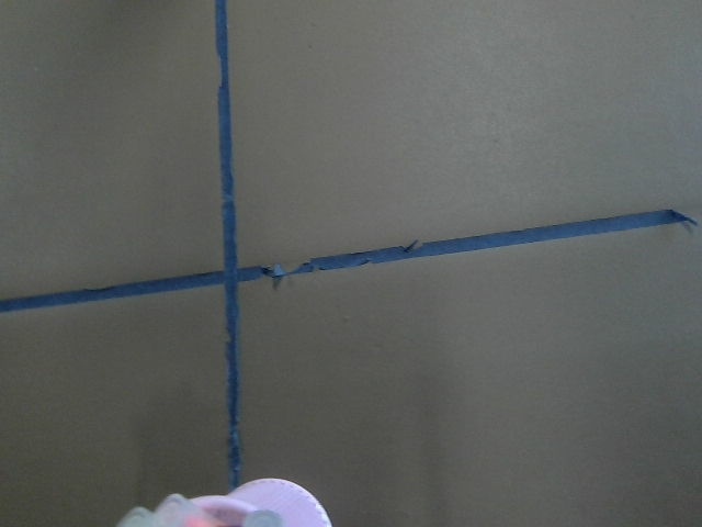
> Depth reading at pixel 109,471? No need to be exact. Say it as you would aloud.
thirteen inches
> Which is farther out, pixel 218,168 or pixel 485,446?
pixel 218,168
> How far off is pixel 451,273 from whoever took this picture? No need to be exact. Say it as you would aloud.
fourteen inches
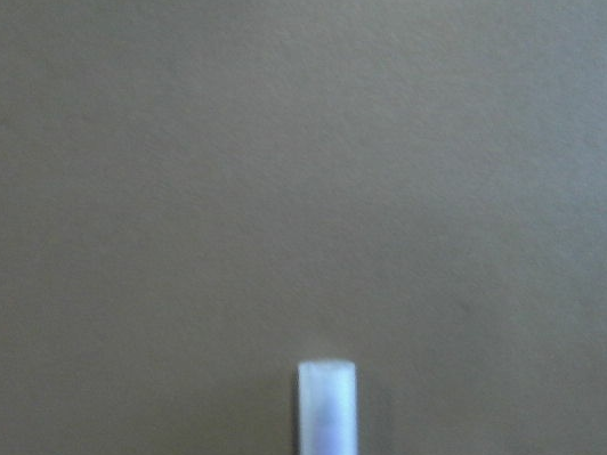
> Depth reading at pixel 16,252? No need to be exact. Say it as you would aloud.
six inches
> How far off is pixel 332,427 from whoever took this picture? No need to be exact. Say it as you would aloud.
six inches
